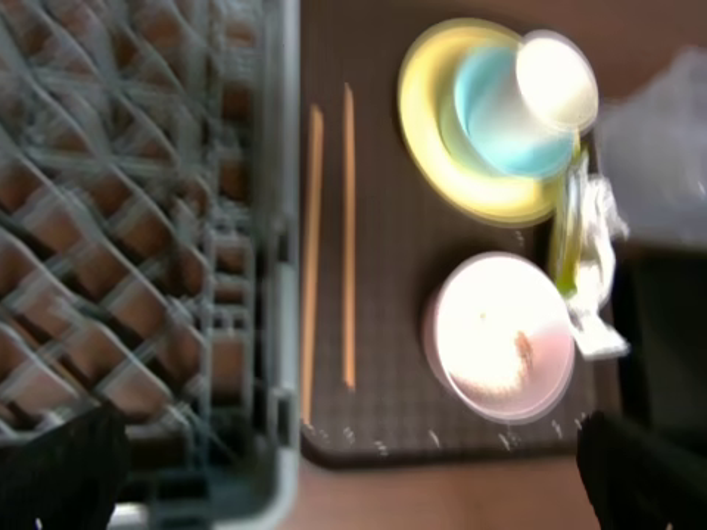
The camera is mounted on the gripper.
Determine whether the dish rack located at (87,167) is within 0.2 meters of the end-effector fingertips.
no
